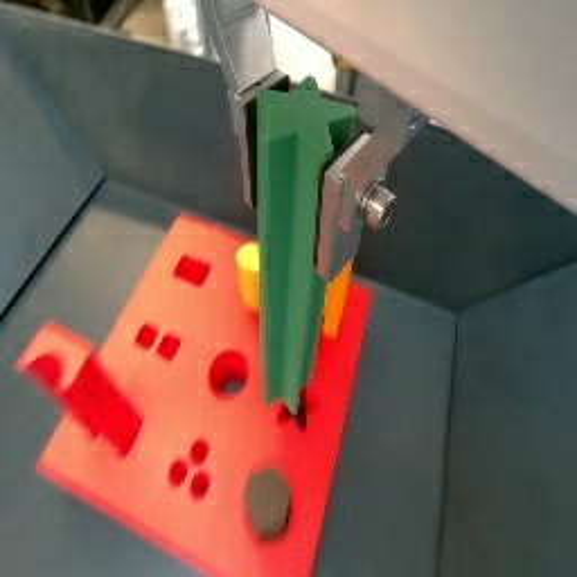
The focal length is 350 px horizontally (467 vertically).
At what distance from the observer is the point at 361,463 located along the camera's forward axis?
1.110 ft

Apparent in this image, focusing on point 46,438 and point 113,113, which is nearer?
point 46,438

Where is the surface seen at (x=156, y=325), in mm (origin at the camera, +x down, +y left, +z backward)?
(28, 123, -345)

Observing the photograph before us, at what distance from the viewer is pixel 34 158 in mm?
448

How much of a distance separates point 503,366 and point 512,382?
17 millimetres

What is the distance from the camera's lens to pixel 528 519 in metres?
0.265

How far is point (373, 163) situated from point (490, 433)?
0.947 feet

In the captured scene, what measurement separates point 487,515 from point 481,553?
0.076ft

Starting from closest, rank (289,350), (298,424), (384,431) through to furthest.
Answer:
(289,350) < (298,424) < (384,431)

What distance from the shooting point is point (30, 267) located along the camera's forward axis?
0.427 m

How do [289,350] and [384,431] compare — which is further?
[384,431]

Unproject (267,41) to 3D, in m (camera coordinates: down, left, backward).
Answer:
(-0.071, 0.006, -0.134)

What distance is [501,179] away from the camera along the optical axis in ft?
1.050

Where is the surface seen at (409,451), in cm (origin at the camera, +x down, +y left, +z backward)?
(12.0, -12.5, -34.3)

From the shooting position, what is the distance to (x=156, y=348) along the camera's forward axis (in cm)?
33.4

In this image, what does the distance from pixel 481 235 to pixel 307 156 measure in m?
0.304

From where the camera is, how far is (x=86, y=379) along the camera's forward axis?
223 millimetres

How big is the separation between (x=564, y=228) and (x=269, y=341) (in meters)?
0.304

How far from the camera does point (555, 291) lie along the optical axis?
1.074 ft

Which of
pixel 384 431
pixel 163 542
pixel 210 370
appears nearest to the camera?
pixel 163 542

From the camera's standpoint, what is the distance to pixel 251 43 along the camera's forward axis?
13.0cm

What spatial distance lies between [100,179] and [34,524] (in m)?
0.336
